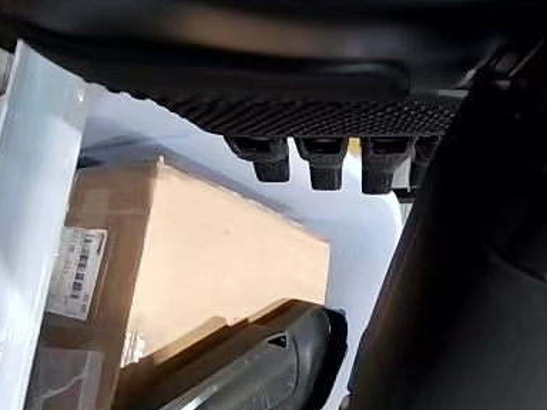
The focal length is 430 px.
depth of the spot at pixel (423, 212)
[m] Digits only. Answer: 0.061
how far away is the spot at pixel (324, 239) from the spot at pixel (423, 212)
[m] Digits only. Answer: 0.439
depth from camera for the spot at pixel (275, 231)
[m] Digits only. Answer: 0.446
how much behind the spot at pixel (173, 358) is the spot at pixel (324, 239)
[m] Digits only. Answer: 0.149
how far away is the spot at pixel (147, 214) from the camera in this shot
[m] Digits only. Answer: 0.339
